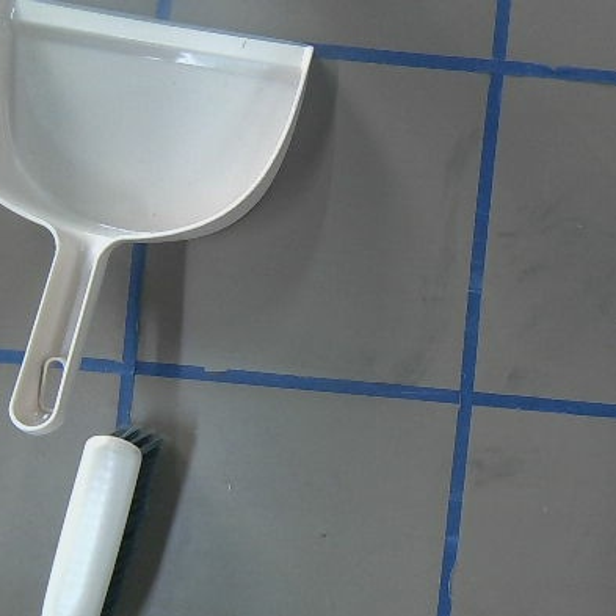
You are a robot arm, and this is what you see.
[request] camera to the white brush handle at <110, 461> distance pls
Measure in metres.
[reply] Approximately 0.465 meters
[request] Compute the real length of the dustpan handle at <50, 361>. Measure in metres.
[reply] Approximately 0.124 meters
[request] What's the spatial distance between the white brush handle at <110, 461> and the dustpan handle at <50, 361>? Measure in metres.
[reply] Approximately 0.073 meters
